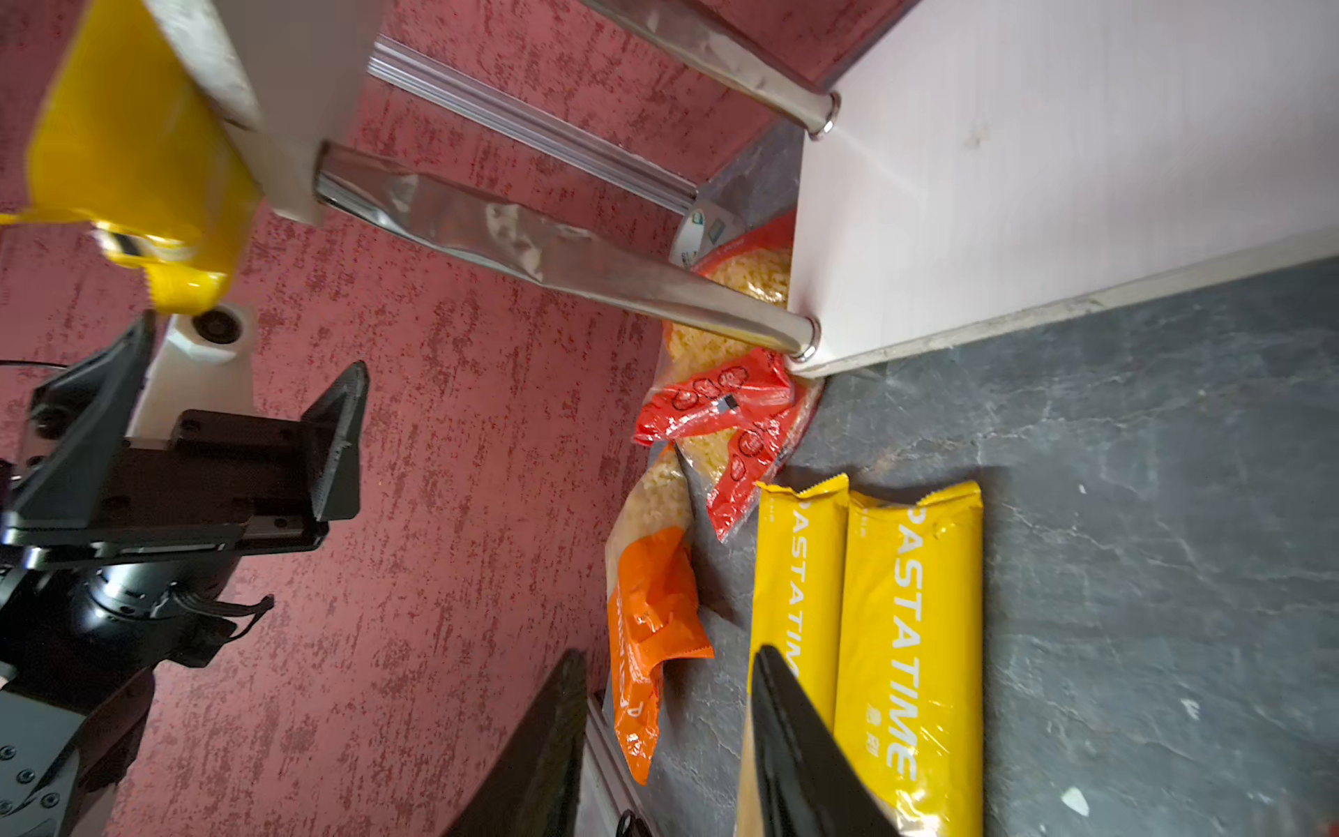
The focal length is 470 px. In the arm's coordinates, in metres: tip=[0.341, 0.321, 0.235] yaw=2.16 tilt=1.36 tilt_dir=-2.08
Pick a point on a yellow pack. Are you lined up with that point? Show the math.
Yellow pack: at (909, 681)
Spot straight below the gripper: (1197, 702)
Error right in the image ≈ -0.099 m
Error up in the image ≈ 0.014 m
Image right, in the arm's axes = (cos(yaw), sin(yaw)) = (cos(2.16), sin(2.16)) = (-0.556, 0.831)
Image up, in the arm's axes = (-sin(yaw), cos(yaw)) = (-0.831, -0.556)
Move = error right × image right + error up × image up = -0.099 × (-0.556, 0.831) + 0.014 × (-0.831, -0.556) = (0.043, -0.090) m
New position = tip + move = (0.341, 0.321) + (0.043, -0.090) = (0.384, 0.231) m
Length of the move = √(0.043² + (-0.090)²) = 0.100 m
Lined up (within 0.02 m)? 0.100 ≥ 0.02, so no
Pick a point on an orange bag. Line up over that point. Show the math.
Orange bag: at (657, 632)
Spot straight below the gripper: (1197, 702)
Error right in the image ≈ -0.298 m
Error up in the image ≈ 0.066 m
Image right, in the arm's axes = (cos(yaw), sin(yaw)) = (cos(2.16), sin(2.16)) = (-0.556, 0.831)
Image up, in the arm's axes = (-sin(yaw), cos(yaw)) = (-0.831, -0.556)
Move = error right × image right + error up × image up = -0.298 × (-0.556, 0.831) + 0.066 × (-0.831, -0.556) = (0.111, -0.284) m
New position = tip + move = (0.341, 0.321) + (0.111, -0.284) = (0.452, 0.037) m
Length of the move = √(0.111² + (-0.284)²) = 0.305 m
Lined up already (within 0.02 m)? 0.305 ≥ 0.02, so no
